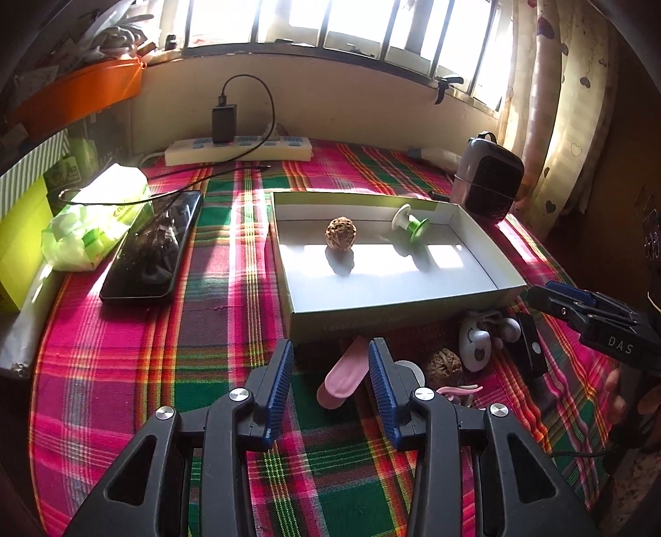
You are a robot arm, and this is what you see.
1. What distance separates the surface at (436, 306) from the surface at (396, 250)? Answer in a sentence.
A string stretched from the surface at (436, 306) to the surface at (396, 250) would measure 98 mm.
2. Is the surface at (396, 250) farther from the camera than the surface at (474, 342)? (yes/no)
yes
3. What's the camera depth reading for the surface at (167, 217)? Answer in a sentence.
The distance between the lens and the surface at (167, 217) is 223 mm.
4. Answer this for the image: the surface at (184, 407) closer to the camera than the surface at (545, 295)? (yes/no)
yes
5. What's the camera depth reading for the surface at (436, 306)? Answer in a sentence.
The distance from the camera to the surface at (436, 306) is 176 mm.
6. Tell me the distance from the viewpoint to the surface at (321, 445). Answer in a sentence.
The depth of the surface at (321, 445) is 125 mm.
